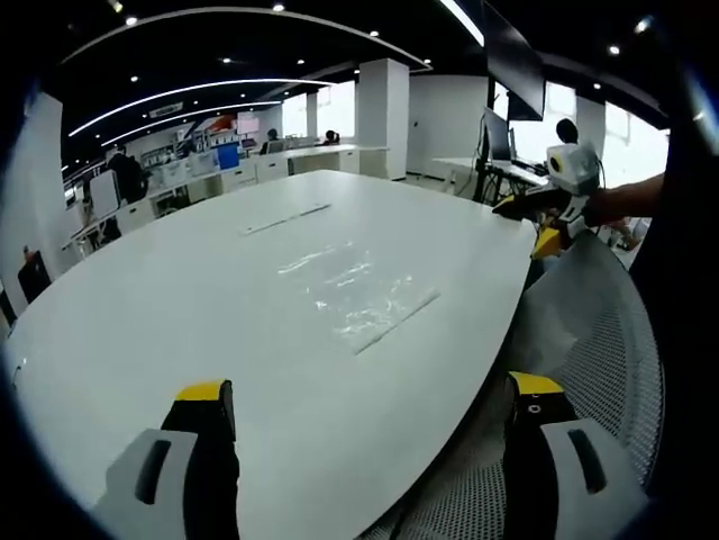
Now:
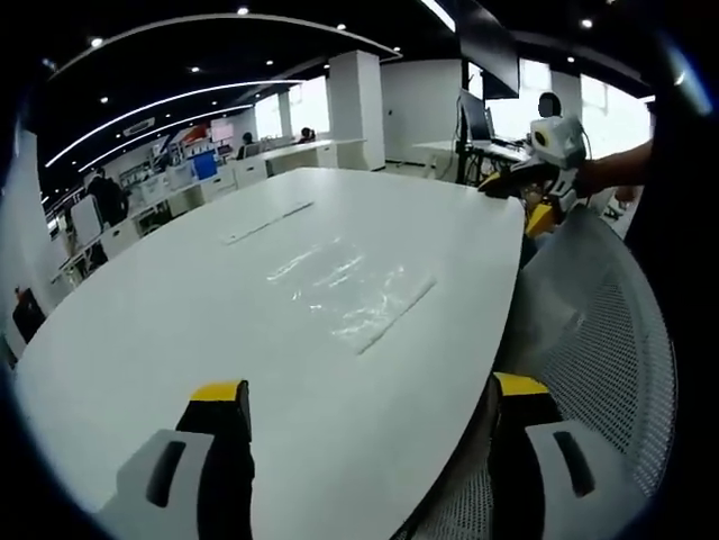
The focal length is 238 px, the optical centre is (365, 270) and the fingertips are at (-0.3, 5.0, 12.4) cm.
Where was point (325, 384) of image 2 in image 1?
[323, 379]
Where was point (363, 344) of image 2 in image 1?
[362, 344]
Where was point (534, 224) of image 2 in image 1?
[540, 246]
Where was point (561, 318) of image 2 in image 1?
[560, 347]
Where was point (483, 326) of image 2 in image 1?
[483, 340]
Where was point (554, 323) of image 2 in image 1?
[553, 350]
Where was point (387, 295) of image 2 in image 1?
[391, 301]
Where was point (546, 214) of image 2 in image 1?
[553, 238]
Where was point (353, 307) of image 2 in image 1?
[357, 308]
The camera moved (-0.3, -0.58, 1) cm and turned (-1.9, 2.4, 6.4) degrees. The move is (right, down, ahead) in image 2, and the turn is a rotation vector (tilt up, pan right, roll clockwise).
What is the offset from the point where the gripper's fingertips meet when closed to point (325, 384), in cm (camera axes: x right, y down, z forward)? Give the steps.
Match in image 1: (323, 379)
Lens distortion: small
Corrected for the turn = (323, 379) rotated by (1.9, -2.4, -6.4) degrees = (325, 375)
Parallax in y = 375 - 384 = -9 px, too small to triangulate
Depth ≈ 22.9 cm
Right of the camera ≈ -4.3 cm
Down from the camera ≈ 12.0 cm
From the fingertips = (right, down, depth) - fingertips = (-4.3, 12.0, 22.9) - (-0.3, 5.0, 12.4) = (-4.0, 7.0, 10.5) cm
Is that point where the fingertips would close? no
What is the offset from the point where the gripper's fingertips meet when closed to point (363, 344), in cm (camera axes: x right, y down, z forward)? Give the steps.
Match in image 1: (362, 344)
Lens distortion: small
Corrected for the turn = (362, 344) rotated by (1.9, -2.4, -6.4) degrees = (360, 336)
Parallax in y = 336 - 344 = -8 px, too small to triangulate
Depth ≈ 27.2 cm
Right of the camera ≈ -0.3 cm
Down from the camera ≈ 8.7 cm
From the fingertips = (right, down, depth) - fingertips = (-0.3, 8.7, 27.2) - (-0.3, 5.0, 12.4) = (0.0, 3.7, 14.8) cm
Is that point where the fingertips would close? no
